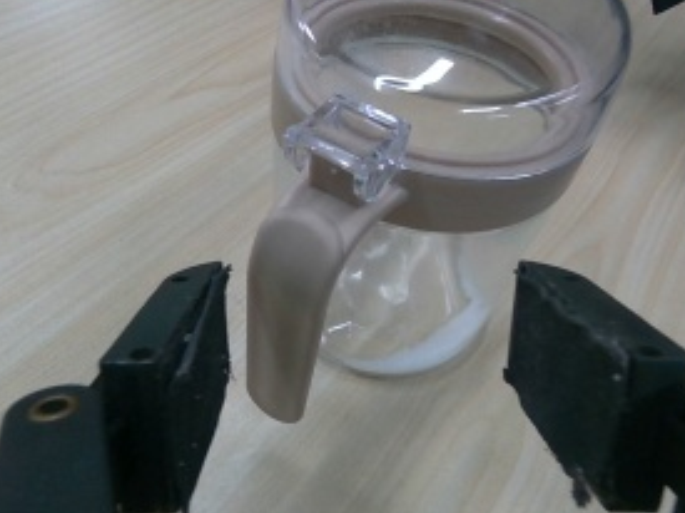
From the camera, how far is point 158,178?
Approximately 9.0 inches
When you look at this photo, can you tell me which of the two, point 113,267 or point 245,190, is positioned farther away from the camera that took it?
Point 245,190
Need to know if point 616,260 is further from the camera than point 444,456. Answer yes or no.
Yes
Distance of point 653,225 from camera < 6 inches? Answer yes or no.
No
